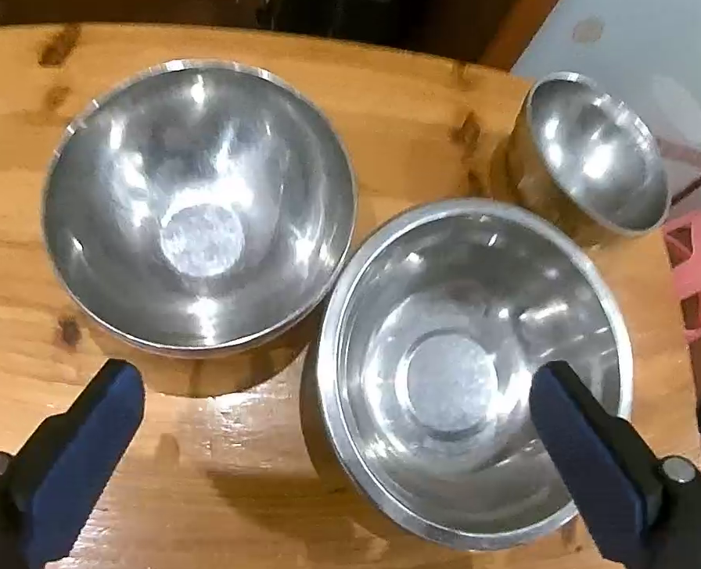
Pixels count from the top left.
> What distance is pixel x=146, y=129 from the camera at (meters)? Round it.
About 0.18 meters
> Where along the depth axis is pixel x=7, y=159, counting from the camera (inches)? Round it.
About 8 inches
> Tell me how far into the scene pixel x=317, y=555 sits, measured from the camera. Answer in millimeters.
About 194 millimeters
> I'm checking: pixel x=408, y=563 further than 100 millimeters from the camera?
Yes
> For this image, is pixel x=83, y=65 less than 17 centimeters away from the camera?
No
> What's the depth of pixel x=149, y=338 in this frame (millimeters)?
About 154 millimeters
